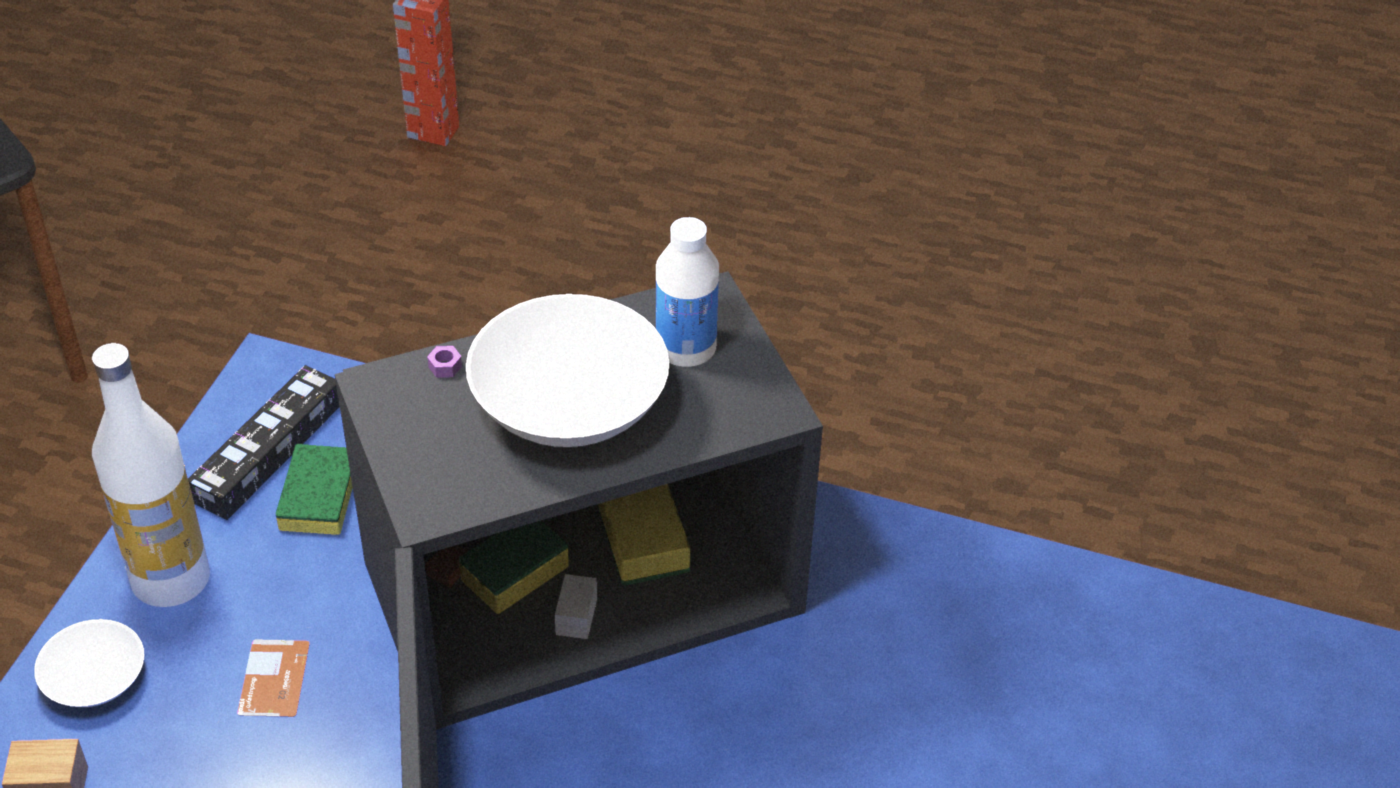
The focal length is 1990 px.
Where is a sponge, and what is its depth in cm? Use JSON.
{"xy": [513, 564], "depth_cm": 188.2}
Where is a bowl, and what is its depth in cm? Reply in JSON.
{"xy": [89, 663], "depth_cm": 184.9}
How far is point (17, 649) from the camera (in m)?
2.968
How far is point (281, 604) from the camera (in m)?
1.907
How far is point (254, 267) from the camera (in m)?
3.565
